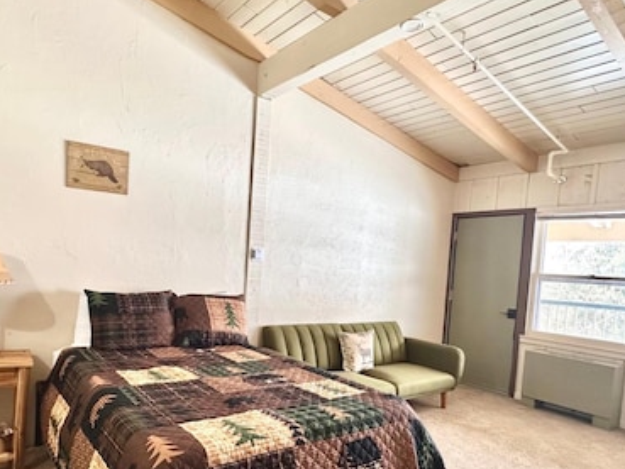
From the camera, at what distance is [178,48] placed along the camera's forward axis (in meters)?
3.62

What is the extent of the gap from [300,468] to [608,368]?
145 inches

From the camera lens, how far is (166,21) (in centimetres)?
357

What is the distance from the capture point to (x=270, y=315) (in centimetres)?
411

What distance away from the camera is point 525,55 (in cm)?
370

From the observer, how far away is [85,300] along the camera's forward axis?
303 centimetres

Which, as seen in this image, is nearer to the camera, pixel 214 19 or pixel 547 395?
pixel 214 19

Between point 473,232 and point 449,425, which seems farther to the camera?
point 473,232

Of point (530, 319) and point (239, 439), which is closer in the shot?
point (239, 439)

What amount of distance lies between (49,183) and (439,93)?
2.99 m

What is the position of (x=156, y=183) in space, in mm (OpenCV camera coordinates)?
(-1162, -359, 3457)

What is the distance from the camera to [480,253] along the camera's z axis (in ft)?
17.9

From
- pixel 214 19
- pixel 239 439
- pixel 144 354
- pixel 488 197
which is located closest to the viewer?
pixel 239 439

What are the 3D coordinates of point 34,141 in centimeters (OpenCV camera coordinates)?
(-178, -58, 294)

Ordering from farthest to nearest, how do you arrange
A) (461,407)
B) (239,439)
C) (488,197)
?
(488,197) > (461,407) > (239,439)

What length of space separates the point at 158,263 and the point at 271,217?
1.12 metres

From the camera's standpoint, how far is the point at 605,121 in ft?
14.2

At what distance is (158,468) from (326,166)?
351 cm

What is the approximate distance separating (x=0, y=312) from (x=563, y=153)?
4956 millimetres

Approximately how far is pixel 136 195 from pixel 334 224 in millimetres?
1940

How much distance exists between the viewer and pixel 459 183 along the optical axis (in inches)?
226

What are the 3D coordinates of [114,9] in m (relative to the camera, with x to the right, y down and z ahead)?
(-1.37, -1.52, 3.32)

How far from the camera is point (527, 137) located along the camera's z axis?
492 centimetres
